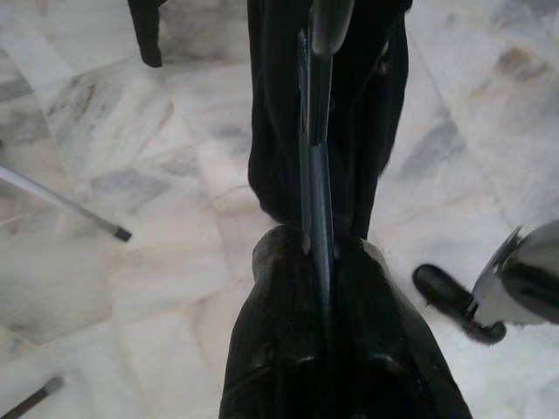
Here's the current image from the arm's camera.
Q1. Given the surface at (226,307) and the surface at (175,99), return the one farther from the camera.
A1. the surface at (175,99)

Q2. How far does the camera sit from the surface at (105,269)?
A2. 0.774 meters

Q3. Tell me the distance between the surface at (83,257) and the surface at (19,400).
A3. 0.298 meters

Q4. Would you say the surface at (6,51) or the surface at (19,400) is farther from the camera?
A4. the surface at (6,51)

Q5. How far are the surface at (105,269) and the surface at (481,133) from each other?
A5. 0.900 meters

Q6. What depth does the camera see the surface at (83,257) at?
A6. 0.787 meters

